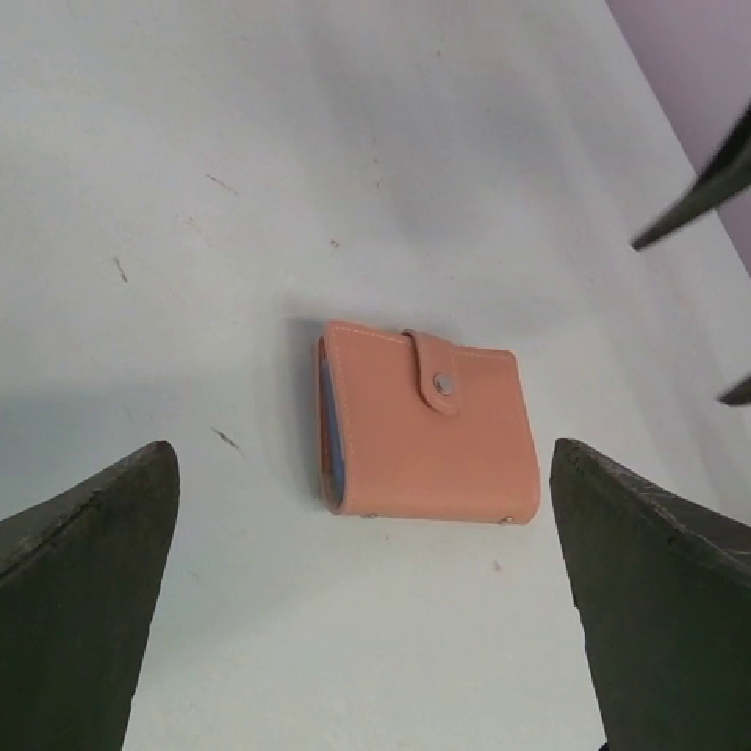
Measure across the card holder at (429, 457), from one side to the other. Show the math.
Real size: about 7.7 cm
Edge pixels: (424, 519), (432, 336)
Size in the image = sqrt((432 - 424)^2 + (519 - 336)^2) = 183 px
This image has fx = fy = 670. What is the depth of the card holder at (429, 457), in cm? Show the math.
Distance = focal length * real size / size in the image = 670 * 7.7 / 183 = 28.2 cm
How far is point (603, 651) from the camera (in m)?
0.12
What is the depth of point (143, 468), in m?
0.13
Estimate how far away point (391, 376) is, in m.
0.27
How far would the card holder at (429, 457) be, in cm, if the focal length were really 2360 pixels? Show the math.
Distance = focal length * real size / size in the image = 2360 * 7.7 / 183 = 99.3 cm
